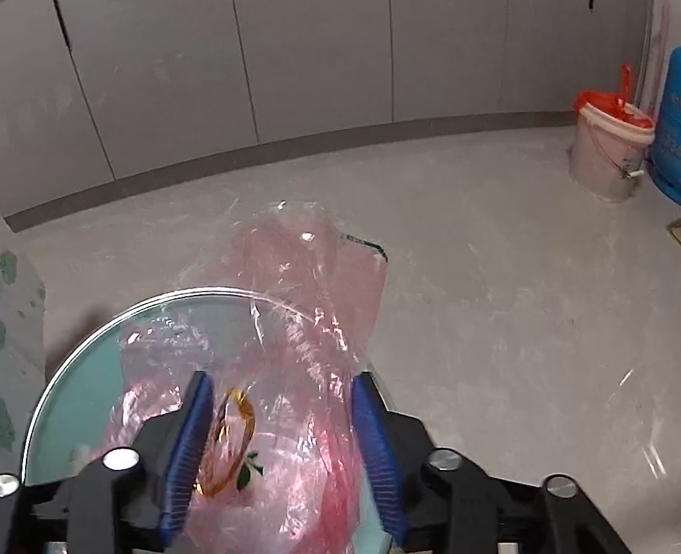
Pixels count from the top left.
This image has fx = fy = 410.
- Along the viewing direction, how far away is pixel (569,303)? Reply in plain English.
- The camera is 75.9 cm from pixel (569,303).
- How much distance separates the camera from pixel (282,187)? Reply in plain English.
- Estimated at 106.0 cm.
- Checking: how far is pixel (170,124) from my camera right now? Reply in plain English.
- Roughly 96.4 cm from the viewpoint.
